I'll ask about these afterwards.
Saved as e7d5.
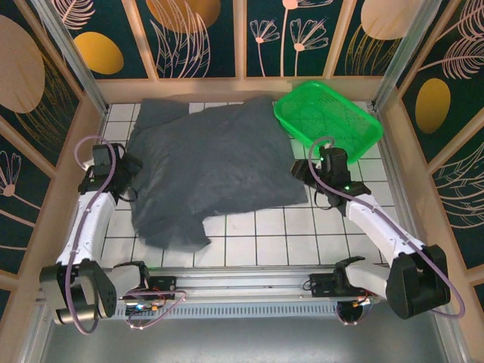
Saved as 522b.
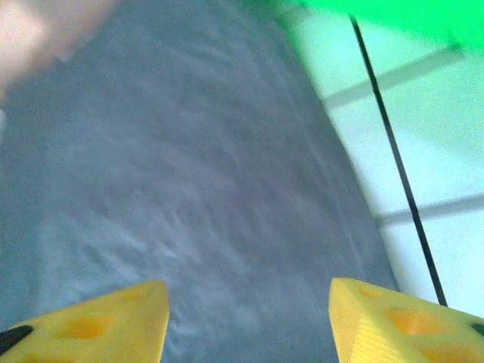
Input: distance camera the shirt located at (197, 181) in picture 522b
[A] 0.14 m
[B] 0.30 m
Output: B
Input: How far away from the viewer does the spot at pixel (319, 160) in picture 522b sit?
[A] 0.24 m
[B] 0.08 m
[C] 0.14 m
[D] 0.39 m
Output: A
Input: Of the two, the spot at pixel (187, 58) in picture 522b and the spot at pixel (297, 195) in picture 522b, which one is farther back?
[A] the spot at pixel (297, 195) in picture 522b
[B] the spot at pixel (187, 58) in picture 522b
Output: B
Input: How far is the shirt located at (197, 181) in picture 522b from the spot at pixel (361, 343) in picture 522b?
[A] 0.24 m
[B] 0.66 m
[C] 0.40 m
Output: A
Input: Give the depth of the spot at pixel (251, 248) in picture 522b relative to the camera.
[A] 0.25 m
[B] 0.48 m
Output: A
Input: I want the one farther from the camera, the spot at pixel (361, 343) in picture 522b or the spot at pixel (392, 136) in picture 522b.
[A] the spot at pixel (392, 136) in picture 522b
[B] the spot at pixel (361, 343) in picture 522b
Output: A
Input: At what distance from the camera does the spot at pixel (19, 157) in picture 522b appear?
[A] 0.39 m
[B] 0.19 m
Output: A
